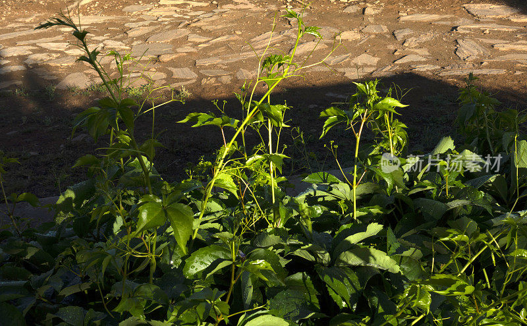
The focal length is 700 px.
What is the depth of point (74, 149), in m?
2.684
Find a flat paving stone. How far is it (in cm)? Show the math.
Pixel: (472, 71)
Opposite edges: (439, 74), (506, 71)
Span in the image = sqrt((506 - 439)^2 + (74 - 71)^2) = 67 px
Actual span: about 34.5 cm
Distance = focal length * actual span / span in the image = 700 * 34.5 / 67 = 360.4 cm
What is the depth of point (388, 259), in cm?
120.0
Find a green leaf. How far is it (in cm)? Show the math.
Pixel: (367, 259)
Opposite edges: (338, 255), (396, 263)
Span in the image = sqrt((396 - 338)^2 + (263 - 255)^2) = 59 px
Actual span: about 10.0 cm
Distance = focal length * actual span / span in the image = 700 * 10.0 / 59 = 118.6 cm
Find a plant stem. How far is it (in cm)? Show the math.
Pixel: (356, 166)
Opposite edges: (353, 218), (366, 109)
Span in the image = sqrt((366 - 353)^2 + (218 - 109)^2) = 110 px
Actual span: about 20.4 cm
Distance = focal length * actual span / span in the image = 700 * 20.4 / 110 = 129.8 cm
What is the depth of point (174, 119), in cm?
301.7
